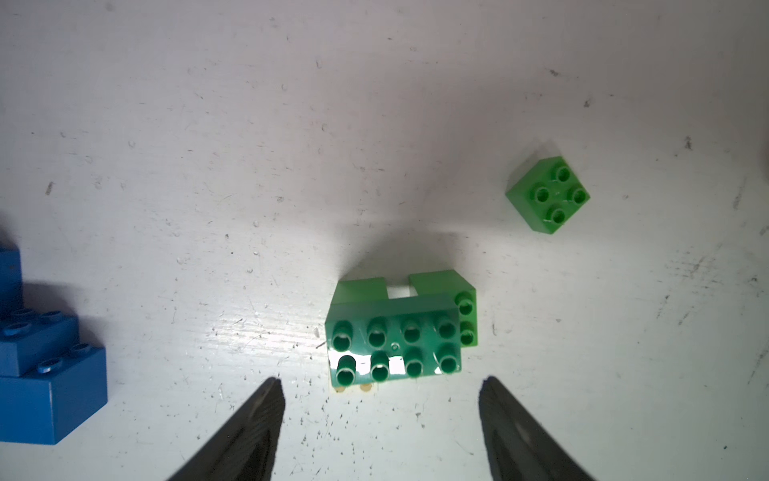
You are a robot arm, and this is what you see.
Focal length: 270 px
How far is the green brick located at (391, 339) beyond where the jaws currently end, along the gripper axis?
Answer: 2.9 cm
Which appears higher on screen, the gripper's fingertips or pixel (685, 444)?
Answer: The gripper's fingertips
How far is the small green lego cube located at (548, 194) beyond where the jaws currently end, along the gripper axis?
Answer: 9.0 cm
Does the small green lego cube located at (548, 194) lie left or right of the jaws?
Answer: Right
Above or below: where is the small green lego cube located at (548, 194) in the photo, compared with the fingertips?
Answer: Above
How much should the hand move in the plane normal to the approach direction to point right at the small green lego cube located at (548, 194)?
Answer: Right by 9.6 cm and up by 3.8 cm
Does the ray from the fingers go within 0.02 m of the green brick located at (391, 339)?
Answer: Yes
